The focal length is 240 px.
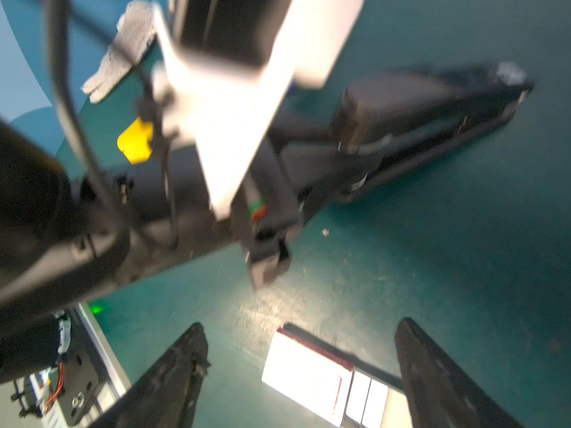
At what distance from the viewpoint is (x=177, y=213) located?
10.4 cm

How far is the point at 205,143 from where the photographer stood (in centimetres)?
9.0

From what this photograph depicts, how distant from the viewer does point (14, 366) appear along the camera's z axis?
0.933 ft

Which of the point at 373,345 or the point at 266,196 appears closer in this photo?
the point at 266,196

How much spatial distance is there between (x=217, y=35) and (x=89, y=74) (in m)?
0.554

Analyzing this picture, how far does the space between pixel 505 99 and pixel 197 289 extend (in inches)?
12.16

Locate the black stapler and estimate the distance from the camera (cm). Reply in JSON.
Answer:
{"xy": [434, 107], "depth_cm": 11.3}

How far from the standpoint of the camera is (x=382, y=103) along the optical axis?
0.337 feet

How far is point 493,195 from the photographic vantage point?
0.174 metres

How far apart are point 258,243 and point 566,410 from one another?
0.703 ft

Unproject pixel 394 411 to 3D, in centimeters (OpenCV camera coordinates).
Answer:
(8.1, 13.6, 18.3)

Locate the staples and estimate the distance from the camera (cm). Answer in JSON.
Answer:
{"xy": [367, 401], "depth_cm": 19.0}

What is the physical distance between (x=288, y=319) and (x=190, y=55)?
0.213m

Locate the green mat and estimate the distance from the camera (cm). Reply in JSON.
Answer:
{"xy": [508, 259], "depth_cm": 16.7}

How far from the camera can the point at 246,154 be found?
8.0cm

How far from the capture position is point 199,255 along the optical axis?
12.1 centimetres

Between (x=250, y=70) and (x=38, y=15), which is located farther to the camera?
(x=38, y=15)

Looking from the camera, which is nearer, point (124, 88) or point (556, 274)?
point (556, 274)

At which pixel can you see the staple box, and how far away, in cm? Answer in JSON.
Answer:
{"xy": [307, 375], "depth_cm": 20.1}

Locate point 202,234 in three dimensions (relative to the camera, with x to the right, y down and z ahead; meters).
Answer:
(-0.037, 0.008, 0.112)

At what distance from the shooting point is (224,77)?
0.065 metres
